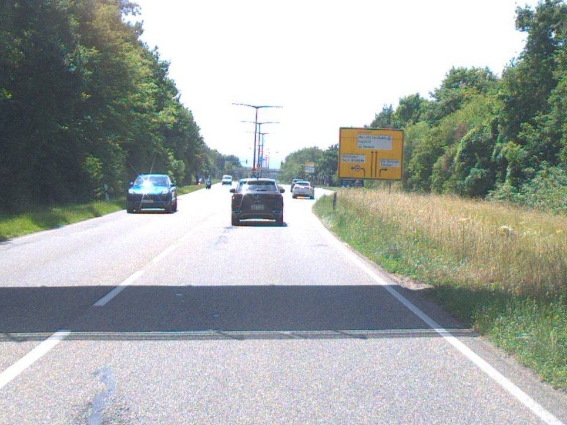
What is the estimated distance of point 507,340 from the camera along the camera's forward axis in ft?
29.3

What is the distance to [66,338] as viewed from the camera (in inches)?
353

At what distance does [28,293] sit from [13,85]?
105 ft

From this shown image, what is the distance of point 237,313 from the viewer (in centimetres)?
1077

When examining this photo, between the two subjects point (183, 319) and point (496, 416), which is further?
point (183, 319)

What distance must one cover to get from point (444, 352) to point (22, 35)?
108 ft

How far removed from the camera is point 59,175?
5002cm

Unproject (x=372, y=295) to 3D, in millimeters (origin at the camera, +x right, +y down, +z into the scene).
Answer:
(1184, 1047, 12632)

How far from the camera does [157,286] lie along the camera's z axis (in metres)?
13.4

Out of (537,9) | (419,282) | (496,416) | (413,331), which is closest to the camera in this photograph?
(496,416)

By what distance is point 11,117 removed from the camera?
40.3m

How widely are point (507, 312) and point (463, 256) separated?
7.73 metres

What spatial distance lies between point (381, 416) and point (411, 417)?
248 mm

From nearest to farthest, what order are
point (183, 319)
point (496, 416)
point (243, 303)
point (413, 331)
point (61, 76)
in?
1. point (496, 416)
2. point (413, 331)
3. point (183, 319)
4. point (243, 303)
5. point (61, 76)

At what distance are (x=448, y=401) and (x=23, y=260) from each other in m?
12.2

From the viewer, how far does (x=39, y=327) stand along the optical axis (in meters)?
9.70

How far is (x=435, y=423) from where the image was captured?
6.04 meters

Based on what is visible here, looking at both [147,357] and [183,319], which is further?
[183,319]

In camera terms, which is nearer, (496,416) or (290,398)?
(496,416)

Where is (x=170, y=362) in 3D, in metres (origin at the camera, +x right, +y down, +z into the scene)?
(-0.94, 1.19, 7.93)

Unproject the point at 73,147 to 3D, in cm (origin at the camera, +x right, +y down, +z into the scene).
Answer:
(-1100, -329, 4973)

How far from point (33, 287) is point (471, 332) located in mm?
6418

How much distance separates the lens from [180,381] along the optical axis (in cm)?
725
